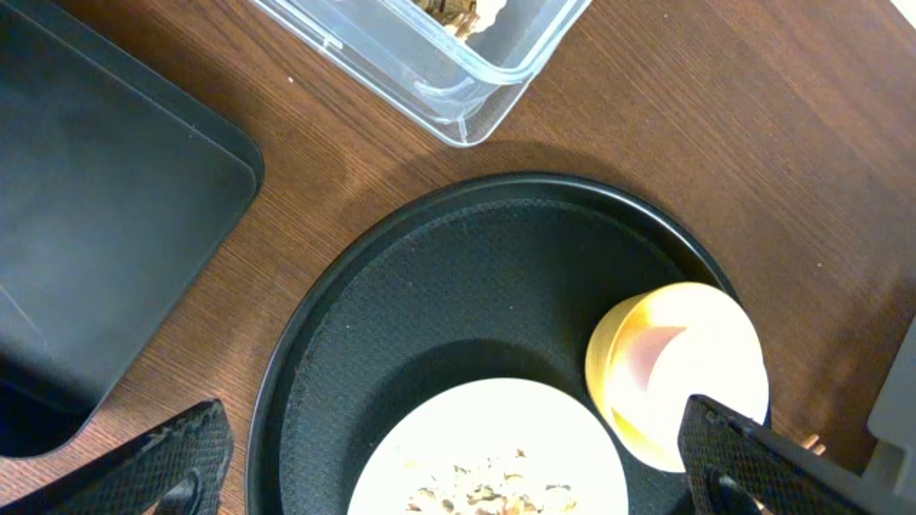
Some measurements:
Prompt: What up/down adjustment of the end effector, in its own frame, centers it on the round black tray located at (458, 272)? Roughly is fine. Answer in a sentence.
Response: The TCP, moving up or down in the gripper's frame to center on the round black tray located at (458, 272), needs to go 0.07 metres down.

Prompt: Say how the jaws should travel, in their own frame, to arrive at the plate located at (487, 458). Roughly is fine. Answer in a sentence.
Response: You'd move 0.02 metres right, 0.18 metres down and 0.14 metres forward.

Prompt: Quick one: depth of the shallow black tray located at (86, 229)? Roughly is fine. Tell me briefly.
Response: Somewhere near 0.25 metres.

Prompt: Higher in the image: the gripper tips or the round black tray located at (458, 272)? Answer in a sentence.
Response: In the image, the round black tray located at (458, 272) appears higher than the gripper tips.

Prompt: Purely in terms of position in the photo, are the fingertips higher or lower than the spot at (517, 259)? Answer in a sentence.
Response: The fingertips are lower in the photo.

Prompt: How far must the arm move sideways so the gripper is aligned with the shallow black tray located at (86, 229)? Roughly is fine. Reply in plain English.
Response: Roughly 0.21 metres left for the shallow black tray located at (86, 229).

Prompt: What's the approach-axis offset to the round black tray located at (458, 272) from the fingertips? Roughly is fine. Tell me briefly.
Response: 0.20 metres.

